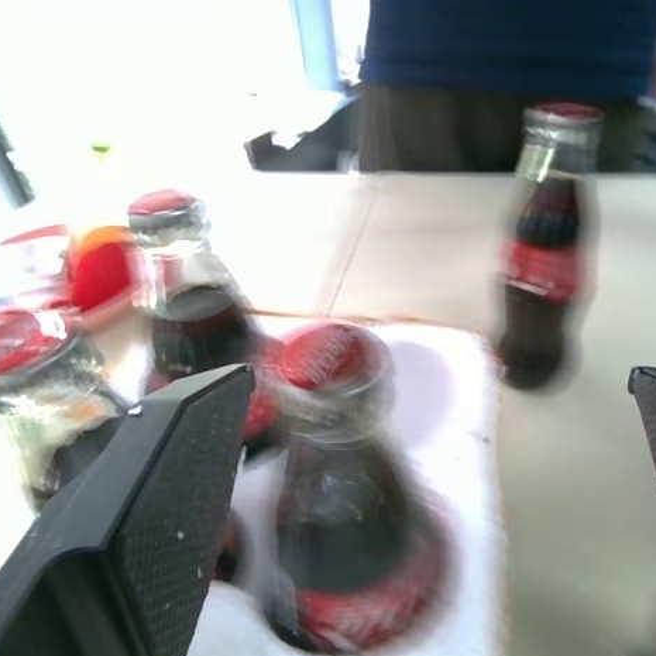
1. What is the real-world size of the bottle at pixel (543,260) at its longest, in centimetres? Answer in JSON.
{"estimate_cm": 17.5}
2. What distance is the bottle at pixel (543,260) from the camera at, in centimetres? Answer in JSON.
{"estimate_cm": 32.5}
